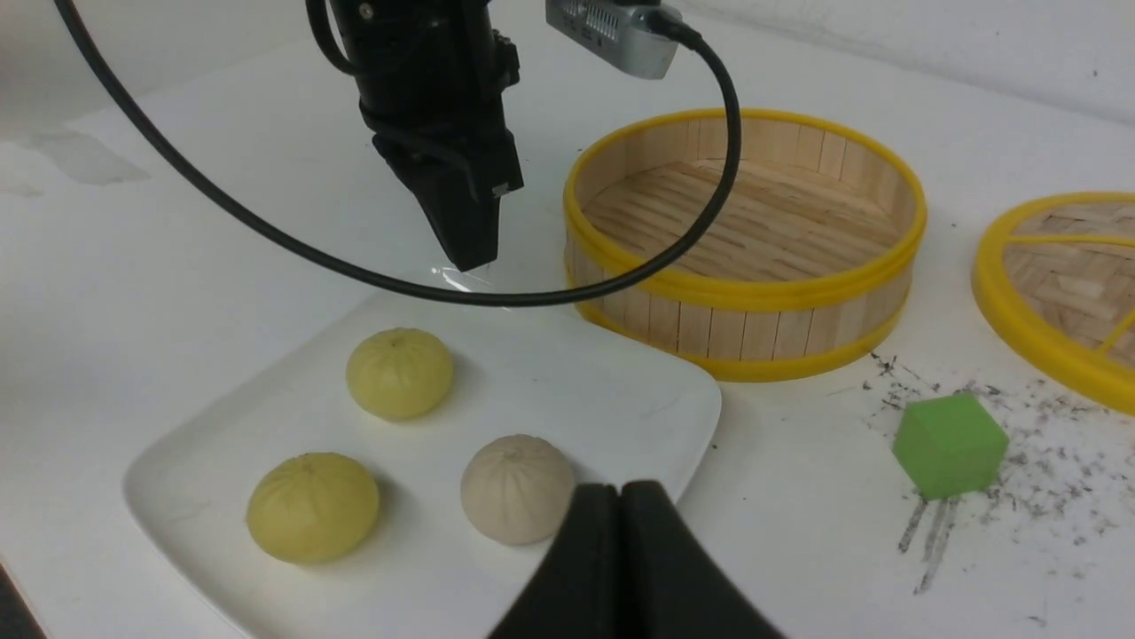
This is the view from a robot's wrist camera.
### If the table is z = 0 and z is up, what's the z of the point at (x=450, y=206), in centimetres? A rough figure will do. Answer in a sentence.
The point at (x=450, y=206) is 13 centimeters above the table.

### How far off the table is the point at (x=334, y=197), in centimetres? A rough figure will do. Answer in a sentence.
Relative to the table, the height of the point at (x=334, y=197) is 0 centimeters.

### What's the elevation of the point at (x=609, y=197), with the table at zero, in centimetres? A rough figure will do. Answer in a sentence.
Measured up from the table, the point at (x=609, y=197) is at 3 centimeters.

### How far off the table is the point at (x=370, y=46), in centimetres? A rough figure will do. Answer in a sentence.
Relative to the table, the height of the point at (x=370, y=46) is 20 centimeters.

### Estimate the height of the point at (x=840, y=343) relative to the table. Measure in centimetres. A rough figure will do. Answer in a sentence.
Relative to the table, the height of the point at (x=840, y=343) is 2 centimeters.

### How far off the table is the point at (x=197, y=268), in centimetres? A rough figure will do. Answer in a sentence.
The point at (x=197, y=268) is 0 centimeters above the table.

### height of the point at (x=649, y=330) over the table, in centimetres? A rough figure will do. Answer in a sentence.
Measured up from the table, the point at (x=649, y=330) is at 2 centimeters.

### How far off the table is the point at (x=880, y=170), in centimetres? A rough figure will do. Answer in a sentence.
The point at (x=880, y=170) is 5 centimeters above the table.

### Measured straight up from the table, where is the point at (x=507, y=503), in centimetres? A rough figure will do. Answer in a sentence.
The point at (x=507, y=503) is 4 centimeters above the table.

